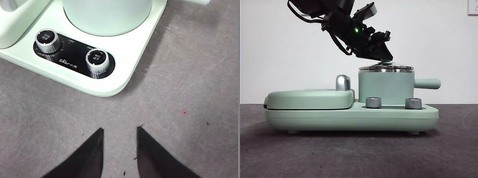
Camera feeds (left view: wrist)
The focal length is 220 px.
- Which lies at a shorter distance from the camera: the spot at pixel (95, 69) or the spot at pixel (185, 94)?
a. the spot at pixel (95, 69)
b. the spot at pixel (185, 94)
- a
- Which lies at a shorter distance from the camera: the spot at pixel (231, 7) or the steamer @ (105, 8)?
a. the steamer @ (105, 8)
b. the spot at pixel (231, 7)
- a
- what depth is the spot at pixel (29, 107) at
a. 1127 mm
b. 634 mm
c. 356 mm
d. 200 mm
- c
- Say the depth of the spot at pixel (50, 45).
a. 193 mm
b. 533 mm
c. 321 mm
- c
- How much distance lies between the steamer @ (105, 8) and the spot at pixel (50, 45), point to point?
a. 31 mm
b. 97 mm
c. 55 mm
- b
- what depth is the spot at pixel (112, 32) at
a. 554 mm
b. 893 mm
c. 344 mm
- c
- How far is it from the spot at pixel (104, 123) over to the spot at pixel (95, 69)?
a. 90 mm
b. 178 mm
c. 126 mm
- a
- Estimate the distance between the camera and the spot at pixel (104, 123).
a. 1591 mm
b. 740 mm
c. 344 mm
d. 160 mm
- c
